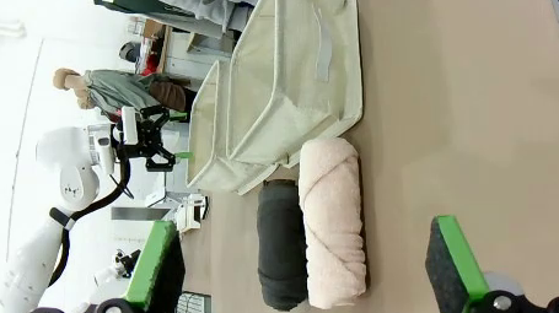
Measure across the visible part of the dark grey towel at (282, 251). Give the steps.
Real size ~ 21.2 cm
Endpoints: (282, 179), (282, 311)
Apparent size = 311 - 179 = 132 px
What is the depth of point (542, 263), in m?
0.31
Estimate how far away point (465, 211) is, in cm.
40.5
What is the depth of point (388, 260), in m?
0.50
